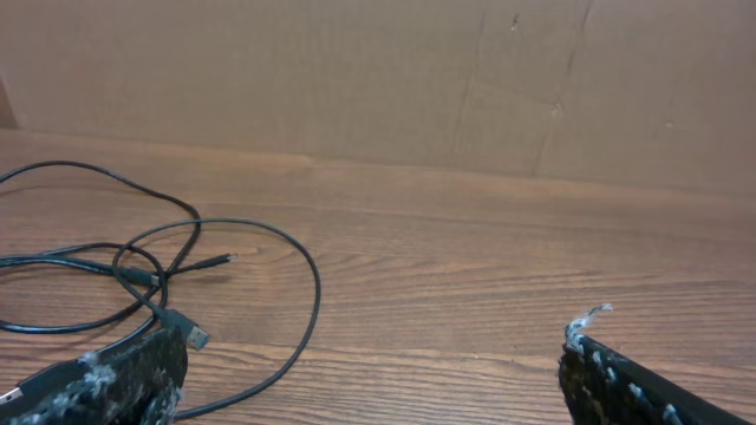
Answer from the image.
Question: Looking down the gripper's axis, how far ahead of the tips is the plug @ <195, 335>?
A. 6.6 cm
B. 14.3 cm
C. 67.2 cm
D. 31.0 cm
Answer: B

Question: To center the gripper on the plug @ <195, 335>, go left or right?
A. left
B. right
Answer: A

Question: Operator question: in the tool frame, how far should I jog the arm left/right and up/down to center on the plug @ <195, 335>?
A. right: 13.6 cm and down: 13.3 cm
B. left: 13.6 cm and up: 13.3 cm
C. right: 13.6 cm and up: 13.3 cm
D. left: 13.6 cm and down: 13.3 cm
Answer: D

